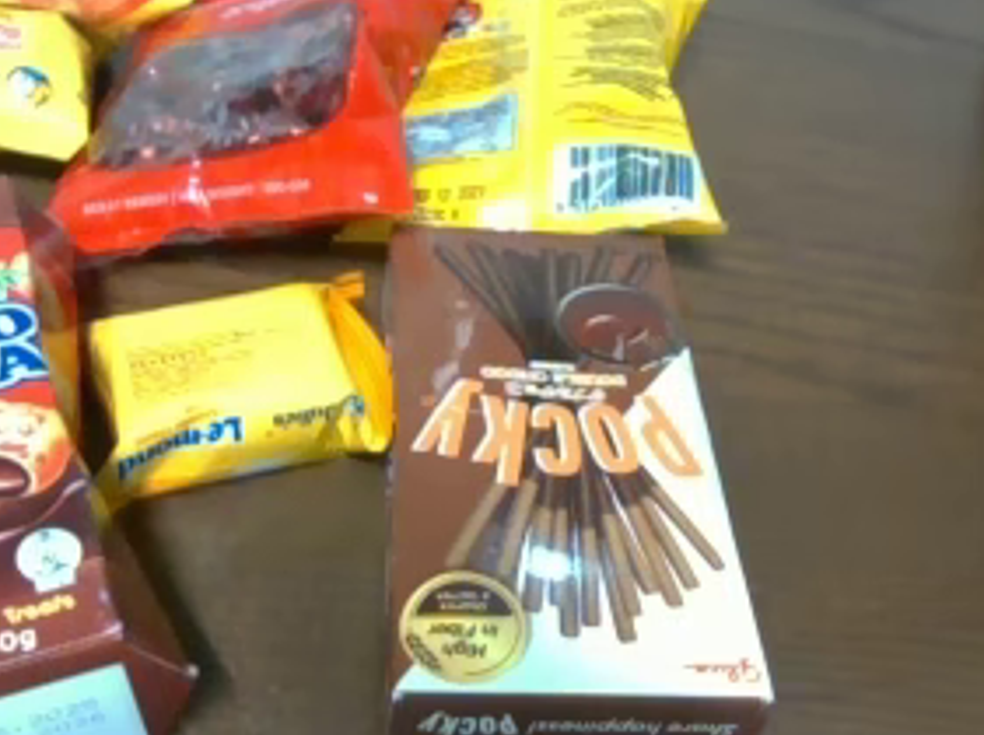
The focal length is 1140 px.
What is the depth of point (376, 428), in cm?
27.2
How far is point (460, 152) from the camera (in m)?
0.34
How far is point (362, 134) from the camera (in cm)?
30.4
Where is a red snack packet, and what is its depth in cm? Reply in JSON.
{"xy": [246, 145], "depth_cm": 30.8}
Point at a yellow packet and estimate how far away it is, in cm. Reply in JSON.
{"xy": [239, 376], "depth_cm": 26.6}
